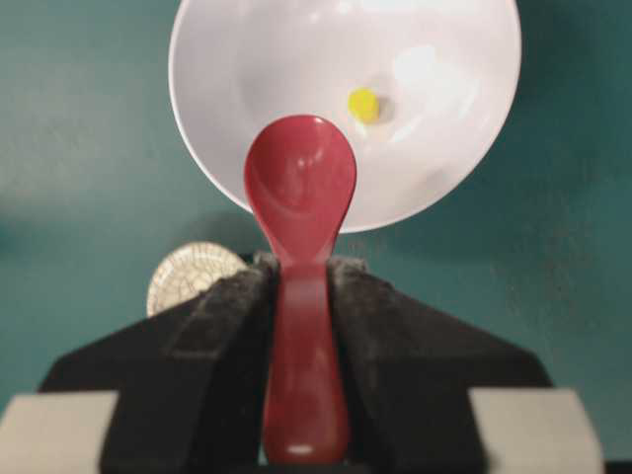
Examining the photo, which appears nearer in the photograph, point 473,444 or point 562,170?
point 473,444

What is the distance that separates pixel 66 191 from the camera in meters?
0.372

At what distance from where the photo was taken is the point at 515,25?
25.8 cm

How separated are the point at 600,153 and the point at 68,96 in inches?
11.47

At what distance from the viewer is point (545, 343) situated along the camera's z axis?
0.310m

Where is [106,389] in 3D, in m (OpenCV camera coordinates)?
(-0.025, 0.018, 0.079)

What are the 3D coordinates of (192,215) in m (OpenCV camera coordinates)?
(-0.066, -0.017, 0.354)

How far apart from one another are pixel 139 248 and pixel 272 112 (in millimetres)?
110

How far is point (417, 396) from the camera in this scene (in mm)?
79

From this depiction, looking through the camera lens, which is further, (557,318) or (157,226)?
(157,226)

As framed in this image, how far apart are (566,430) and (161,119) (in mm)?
322

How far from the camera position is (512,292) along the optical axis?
1.032 ft

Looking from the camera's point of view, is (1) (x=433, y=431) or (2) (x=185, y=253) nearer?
(1) (x=433, y=431)

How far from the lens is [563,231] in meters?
0.310

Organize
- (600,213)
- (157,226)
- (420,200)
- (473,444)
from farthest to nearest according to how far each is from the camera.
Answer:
(157,226), (600,213), (420,200), (473,444)

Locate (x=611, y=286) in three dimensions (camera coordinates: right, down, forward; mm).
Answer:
(142, 19, 304)

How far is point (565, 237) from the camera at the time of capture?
0.310 m

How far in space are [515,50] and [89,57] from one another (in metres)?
0.242

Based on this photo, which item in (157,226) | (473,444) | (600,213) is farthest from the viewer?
(157,226)

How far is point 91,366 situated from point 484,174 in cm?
26.8

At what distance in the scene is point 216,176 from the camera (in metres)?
0.281

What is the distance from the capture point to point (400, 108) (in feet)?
1.028
